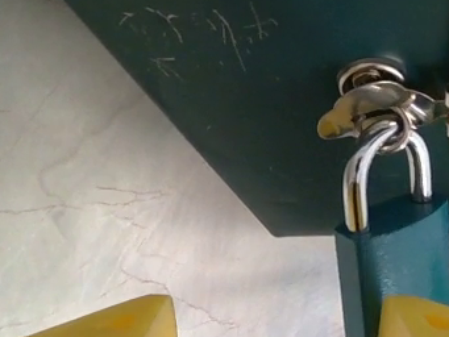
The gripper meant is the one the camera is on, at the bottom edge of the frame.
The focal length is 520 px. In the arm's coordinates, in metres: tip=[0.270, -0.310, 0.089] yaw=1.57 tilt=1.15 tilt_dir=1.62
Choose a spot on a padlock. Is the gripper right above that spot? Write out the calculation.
Padlock: pixel (394, 263)
Going straight down, the gripper lands at: (3, 231)
Offset right in the picture: about 0.014 m
Offset up in the picture: about 0.008 m (measured parallel to the ground, though from here the point appears below the landing spot)
Picture right, in the arm's axes = (cos(yaw), sin(yaw)) = (cos(1.57), sin(1.57)) = (0.001, 1.000)
Picture up, in the arm's axes = (-sin(yaw), cos(yaw)) = (-1.000, 0.001)
Move = offset right * picture right + offset up * picture up = 0.014 * (0.001, 1.000) + 0.008 * (-1.000, 0.001) = (-0.008, 0.014) m
Target = tip + move = (0.270, -0.310) + (-0.008, 0.014) = (0.262, -0.296) m
Distance to move = sqrt((-0.008)^2 + 0.014^2) = 0.016 m
Lined up (within 0.02 m)? 0.016 < 0.02, so yes
